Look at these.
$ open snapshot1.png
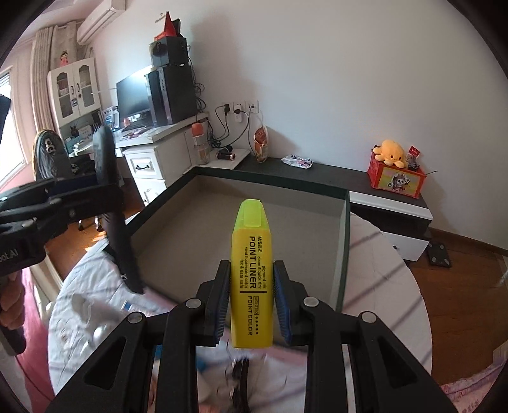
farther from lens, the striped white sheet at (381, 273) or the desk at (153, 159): desk
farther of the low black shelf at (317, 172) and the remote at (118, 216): low black shelf
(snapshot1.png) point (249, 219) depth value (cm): 12.6
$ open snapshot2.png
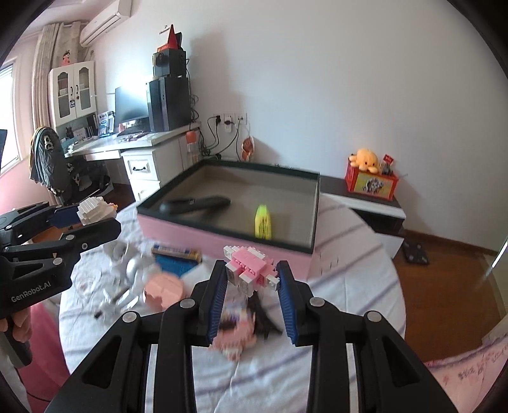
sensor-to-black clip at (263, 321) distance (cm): 18.8
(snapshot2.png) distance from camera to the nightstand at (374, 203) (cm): 100.9
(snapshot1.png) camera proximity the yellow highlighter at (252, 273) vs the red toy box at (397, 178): yellow highlighter
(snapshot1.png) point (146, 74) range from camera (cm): 80.0
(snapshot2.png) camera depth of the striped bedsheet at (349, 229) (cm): 32.6
